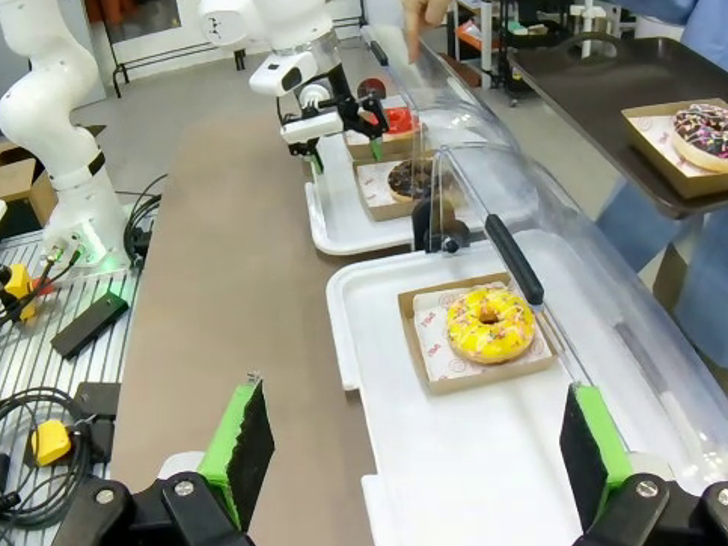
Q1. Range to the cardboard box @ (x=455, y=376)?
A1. 53.8 centimeters

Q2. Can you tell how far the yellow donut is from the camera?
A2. 56.4 centimeters

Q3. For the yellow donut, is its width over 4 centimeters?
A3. yes

